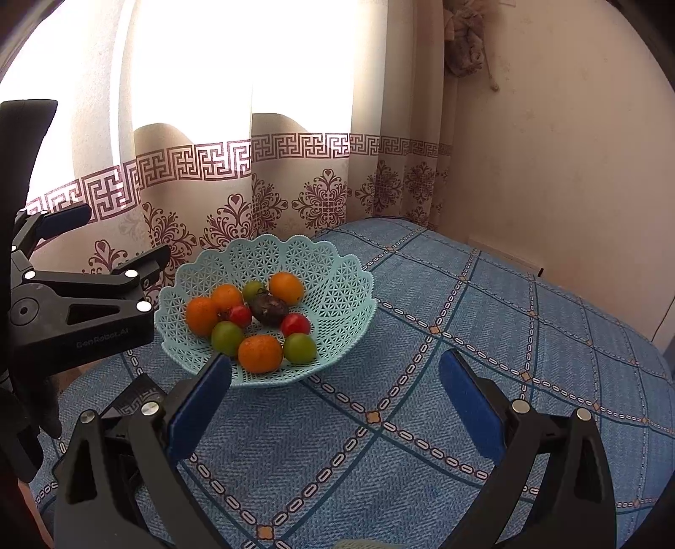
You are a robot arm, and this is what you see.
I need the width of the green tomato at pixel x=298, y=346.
2.9 centimetres

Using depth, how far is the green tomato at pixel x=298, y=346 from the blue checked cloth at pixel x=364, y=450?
10.4 centimetres

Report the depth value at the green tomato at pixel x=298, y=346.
21.7 centimetres

